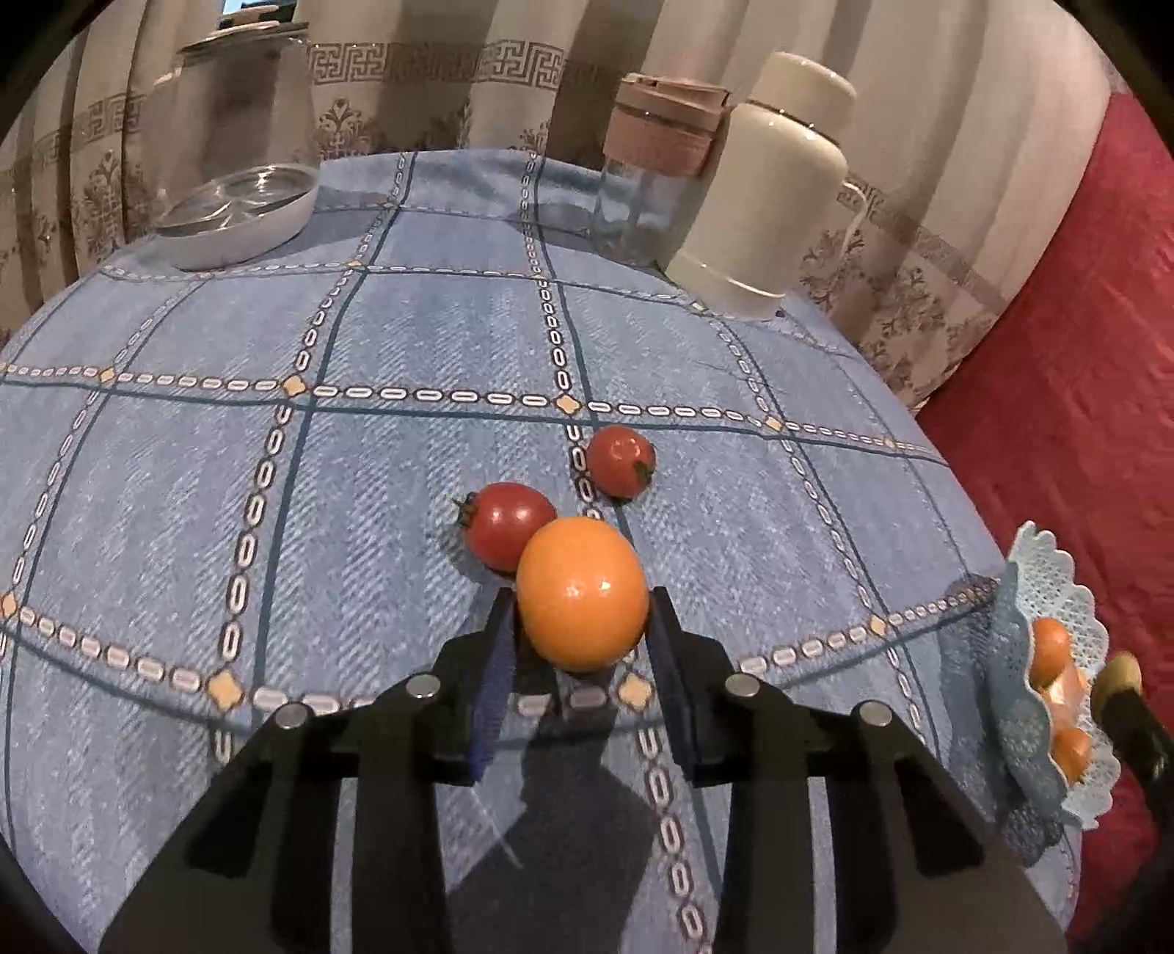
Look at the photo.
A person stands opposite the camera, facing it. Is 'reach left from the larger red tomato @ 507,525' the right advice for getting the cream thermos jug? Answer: yes
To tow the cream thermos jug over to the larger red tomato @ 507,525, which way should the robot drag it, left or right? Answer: left
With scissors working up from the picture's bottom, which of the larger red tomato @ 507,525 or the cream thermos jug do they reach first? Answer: the larger red tomato
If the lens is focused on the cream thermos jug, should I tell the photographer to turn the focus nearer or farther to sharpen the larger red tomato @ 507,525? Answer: nearer
